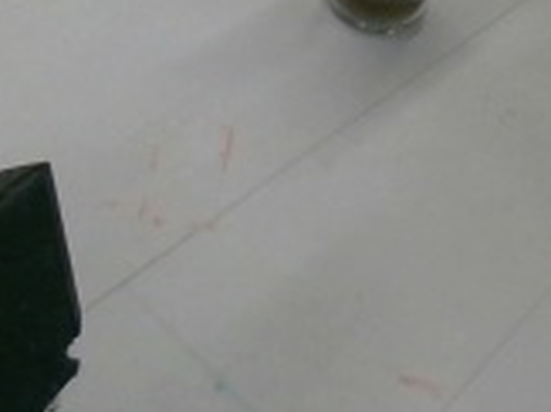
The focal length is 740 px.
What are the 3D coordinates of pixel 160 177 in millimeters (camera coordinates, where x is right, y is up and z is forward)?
(-35, 9, 244)

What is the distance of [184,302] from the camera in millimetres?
219

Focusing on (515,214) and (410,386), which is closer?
(410,386)

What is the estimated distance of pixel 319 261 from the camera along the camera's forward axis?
23.1cm

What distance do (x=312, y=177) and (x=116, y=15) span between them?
9.8 centimetres

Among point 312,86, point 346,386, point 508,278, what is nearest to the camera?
point 346,386

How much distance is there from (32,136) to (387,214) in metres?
0.115

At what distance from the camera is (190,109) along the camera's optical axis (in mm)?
262

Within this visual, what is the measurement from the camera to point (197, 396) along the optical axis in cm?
20.3

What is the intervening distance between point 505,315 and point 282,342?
7.2 centimetres

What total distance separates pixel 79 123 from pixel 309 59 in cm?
8.6

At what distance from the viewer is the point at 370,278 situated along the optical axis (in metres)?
0.229

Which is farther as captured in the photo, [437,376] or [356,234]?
[356,234]

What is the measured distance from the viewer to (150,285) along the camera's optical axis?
0.726 feet

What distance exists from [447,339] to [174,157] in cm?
10.6

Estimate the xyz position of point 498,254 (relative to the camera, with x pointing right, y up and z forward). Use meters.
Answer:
(0.075, -0.016, 0.238)

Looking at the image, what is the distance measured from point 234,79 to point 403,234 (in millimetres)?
85

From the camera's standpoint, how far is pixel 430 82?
0.282m

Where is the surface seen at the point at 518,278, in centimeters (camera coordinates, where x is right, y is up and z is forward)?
(8.1, -2.4, 23.3)

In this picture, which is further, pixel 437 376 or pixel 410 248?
pixel 410 248

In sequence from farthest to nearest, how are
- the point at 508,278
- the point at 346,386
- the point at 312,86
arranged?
the point at 312,86 > the point at 508,278 > the point at 346,386

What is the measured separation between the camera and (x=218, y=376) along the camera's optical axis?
0.206 metres

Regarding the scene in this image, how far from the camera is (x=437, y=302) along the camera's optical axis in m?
0.225
